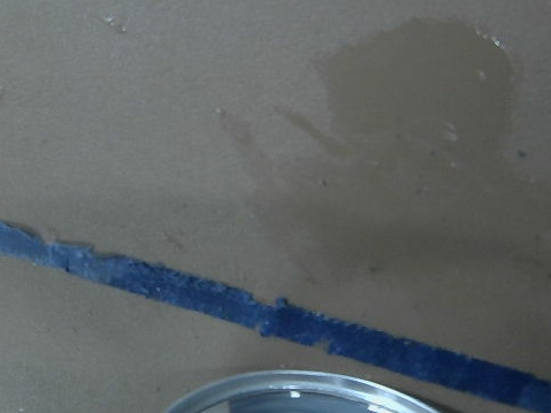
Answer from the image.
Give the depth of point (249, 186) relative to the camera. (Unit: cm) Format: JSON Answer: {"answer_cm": 14}
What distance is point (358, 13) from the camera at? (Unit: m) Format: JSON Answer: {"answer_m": 0.13}
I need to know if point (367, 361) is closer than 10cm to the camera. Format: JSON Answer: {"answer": false}
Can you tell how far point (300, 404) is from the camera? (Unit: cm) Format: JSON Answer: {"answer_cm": 15}
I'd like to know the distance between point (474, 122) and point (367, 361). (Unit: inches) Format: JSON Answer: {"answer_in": 3}
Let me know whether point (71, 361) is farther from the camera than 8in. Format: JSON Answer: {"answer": false}
